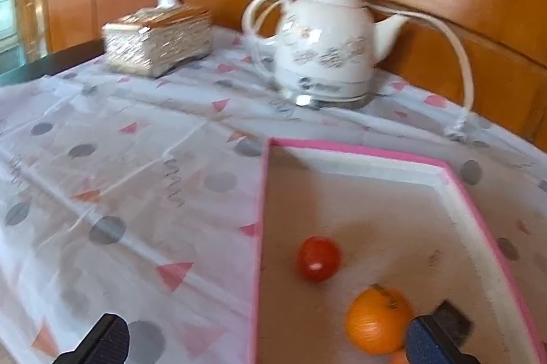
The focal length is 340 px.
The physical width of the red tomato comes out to 28 mm.
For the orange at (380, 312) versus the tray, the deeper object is the tray.
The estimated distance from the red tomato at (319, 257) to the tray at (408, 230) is 106 mm.
